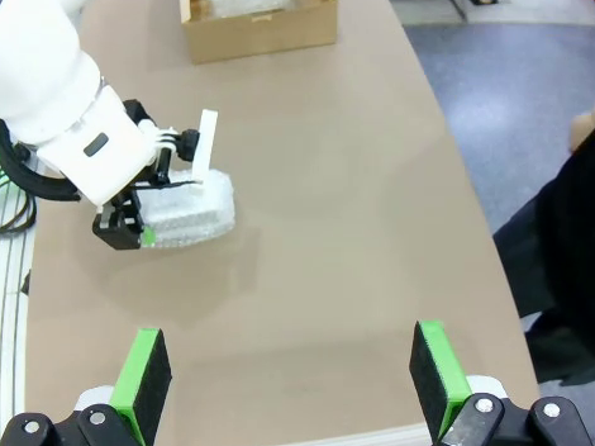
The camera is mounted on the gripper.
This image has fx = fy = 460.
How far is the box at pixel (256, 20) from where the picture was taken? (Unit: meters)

about 0.657 m

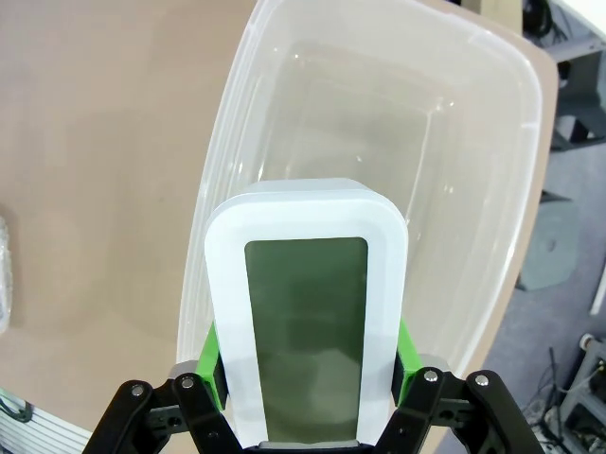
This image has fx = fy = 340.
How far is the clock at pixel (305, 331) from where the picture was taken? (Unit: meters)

about 0.109 m

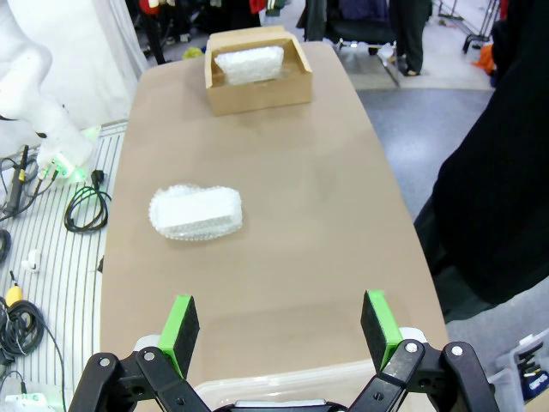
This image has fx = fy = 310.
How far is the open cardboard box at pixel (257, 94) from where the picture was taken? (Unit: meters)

about 0.690 m

